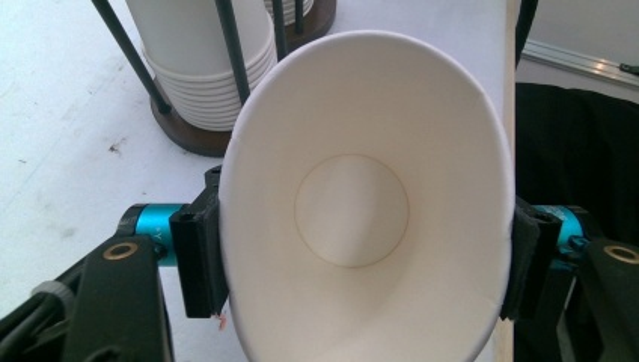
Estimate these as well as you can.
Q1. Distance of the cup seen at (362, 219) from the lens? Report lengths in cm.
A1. Approximately 14.6 cm.

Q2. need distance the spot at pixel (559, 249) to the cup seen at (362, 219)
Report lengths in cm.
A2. Approximately 8.1 cm.

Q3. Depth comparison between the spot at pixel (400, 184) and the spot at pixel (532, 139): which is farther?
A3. The spot at pixel (532, 139).

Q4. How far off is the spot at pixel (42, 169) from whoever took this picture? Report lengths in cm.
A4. Approximately 21.4 cm.

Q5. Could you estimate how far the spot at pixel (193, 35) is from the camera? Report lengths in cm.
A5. Approximately 15.6 cm.

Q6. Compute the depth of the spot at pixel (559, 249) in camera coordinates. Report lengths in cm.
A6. Approximately 7.4 cm.

